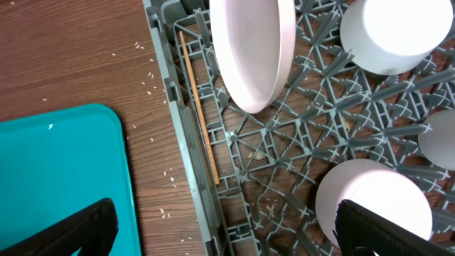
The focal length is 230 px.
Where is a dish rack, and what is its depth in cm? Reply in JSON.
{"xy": [346, 114], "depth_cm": 33.3}
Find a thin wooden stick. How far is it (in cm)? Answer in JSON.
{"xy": [182, 39], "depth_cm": 35.8}
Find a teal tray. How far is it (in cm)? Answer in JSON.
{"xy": [64, 163], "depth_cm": 37.3}
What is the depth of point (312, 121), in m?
0.337
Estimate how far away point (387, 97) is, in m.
0.332
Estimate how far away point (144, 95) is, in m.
0.376
